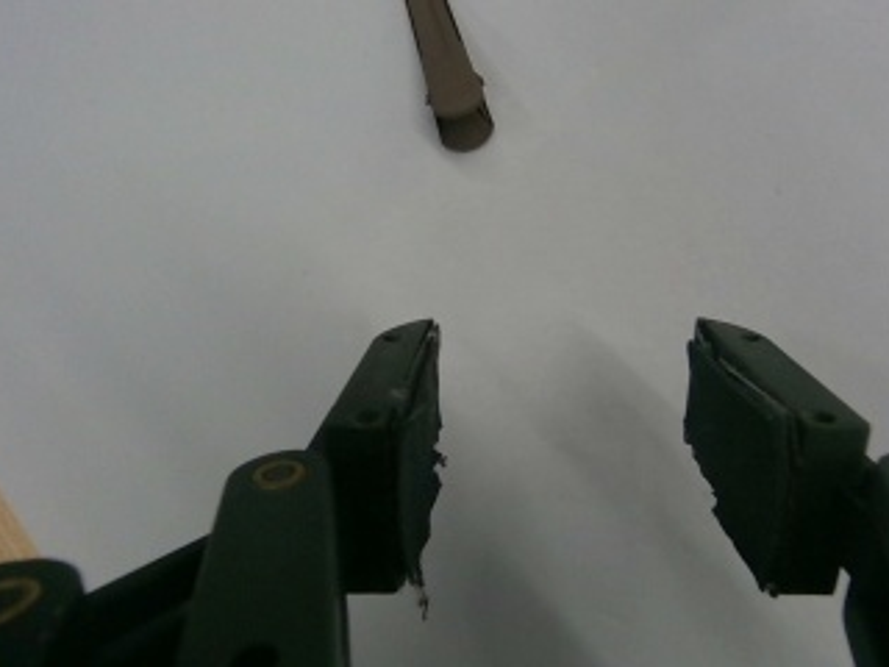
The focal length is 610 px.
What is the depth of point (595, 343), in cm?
14.3
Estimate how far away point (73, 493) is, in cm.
14.7
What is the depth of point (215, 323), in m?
0.151
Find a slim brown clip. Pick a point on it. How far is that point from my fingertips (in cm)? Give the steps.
Where the fingertips would meet: pixel (560, 368), depth ≈ 11.2 cm
Slim brown clip: pixel (454, 81), depth ≈ 14.4 cm
Ahead = object depth − fingertip depth = 14.4 − 11.2 = 3.2 cm
Right of the fingertips ≈ -2.3 cm
Down from the fingertips ≈ -6.6 cm
Total distance = √(ahead² + right² + down²) = √(3.2² + (-2.3)² + (-6.6)²) = 7.7 cm
